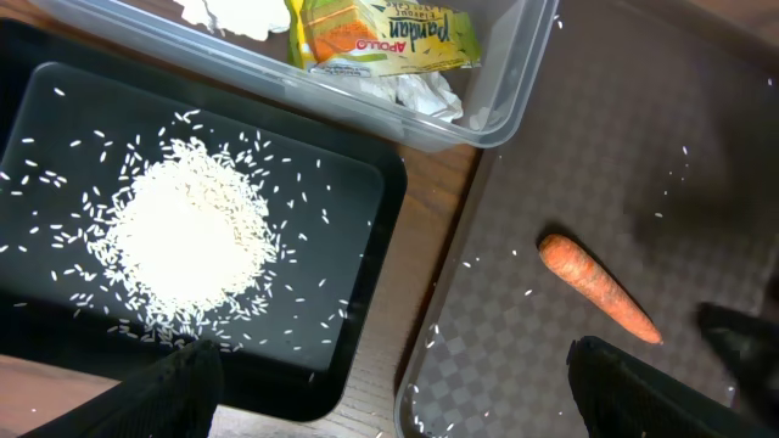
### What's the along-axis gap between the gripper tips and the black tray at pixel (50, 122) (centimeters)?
19.4

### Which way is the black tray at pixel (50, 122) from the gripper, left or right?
left

